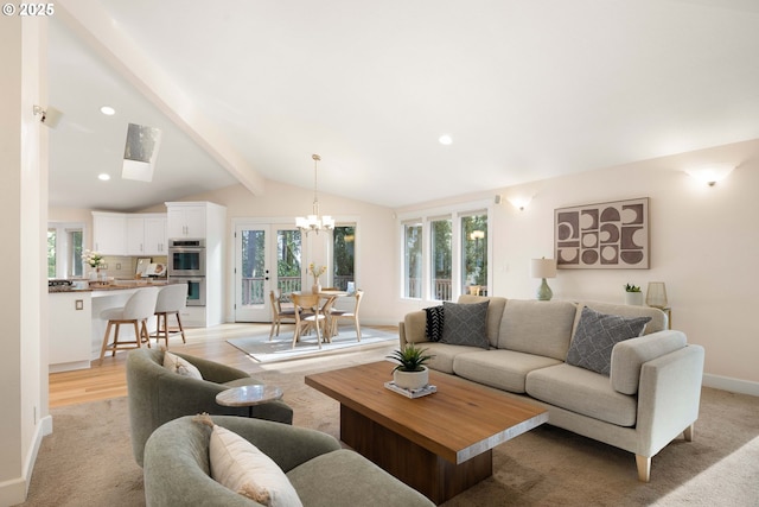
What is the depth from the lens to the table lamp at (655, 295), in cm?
397.1
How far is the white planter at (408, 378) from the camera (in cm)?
236.1
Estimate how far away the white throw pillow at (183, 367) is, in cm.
215.6
